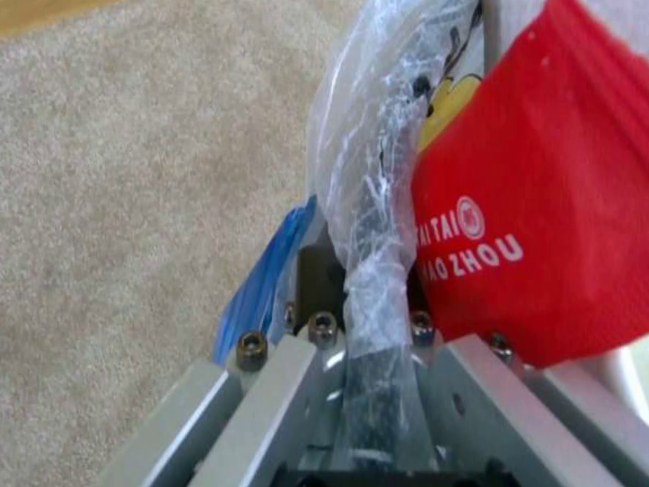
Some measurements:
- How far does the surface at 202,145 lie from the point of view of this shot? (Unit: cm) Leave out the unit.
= 52.8
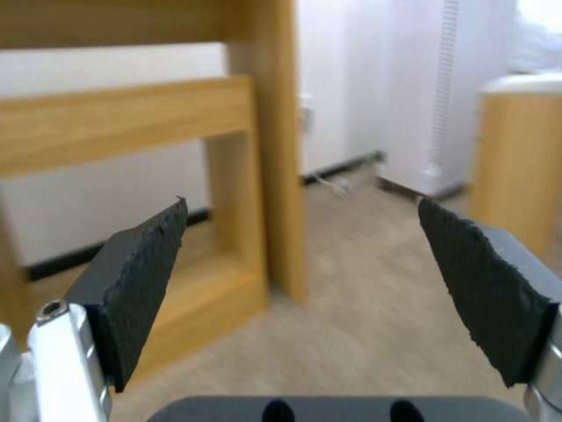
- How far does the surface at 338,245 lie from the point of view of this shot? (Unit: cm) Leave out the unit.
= 109.4
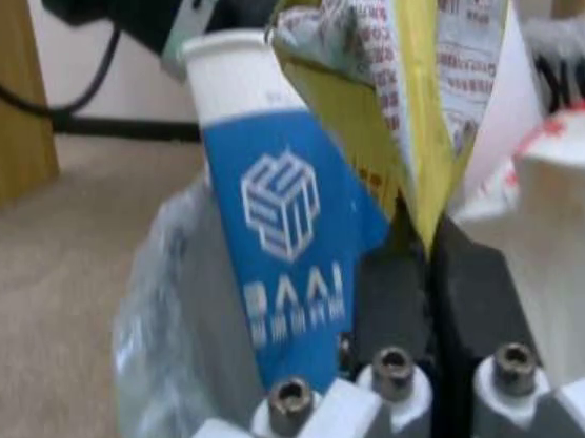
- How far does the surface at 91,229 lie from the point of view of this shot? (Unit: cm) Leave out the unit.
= 126.3
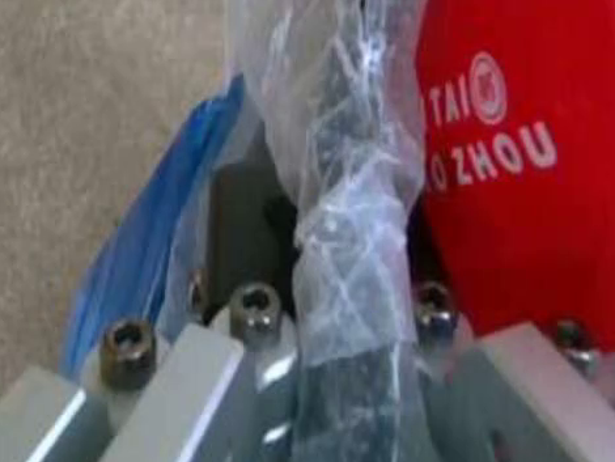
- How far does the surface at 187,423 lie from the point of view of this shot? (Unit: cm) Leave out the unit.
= 7.8
